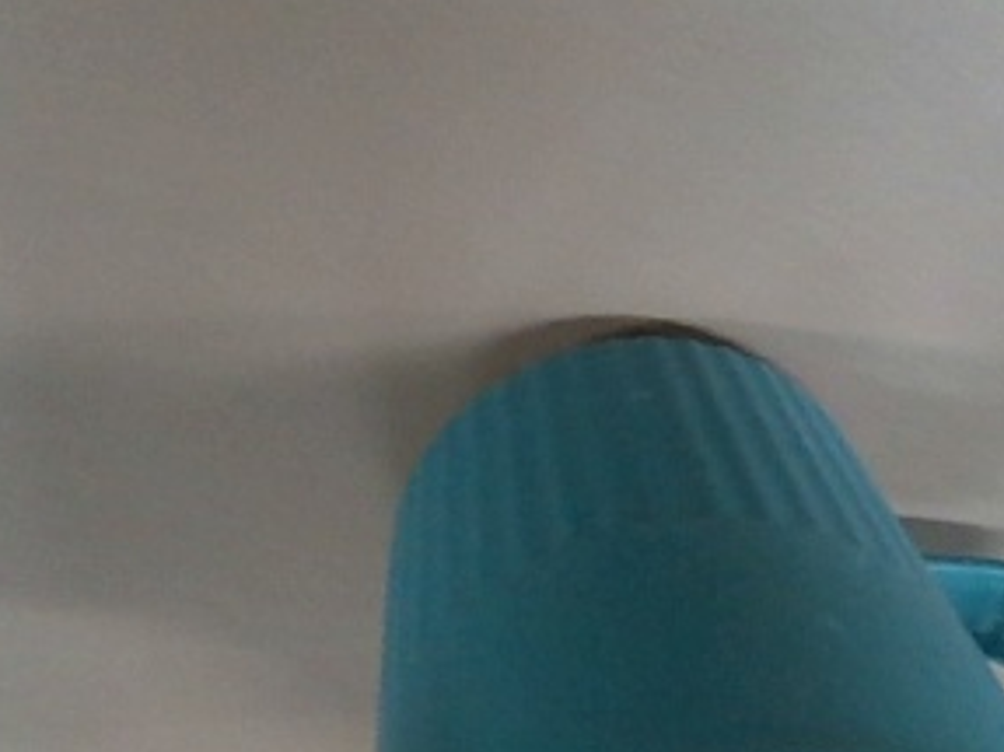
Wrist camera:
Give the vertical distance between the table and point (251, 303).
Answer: It's 0.0 cm up.
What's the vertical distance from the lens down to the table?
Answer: It's 18.7 cm up.
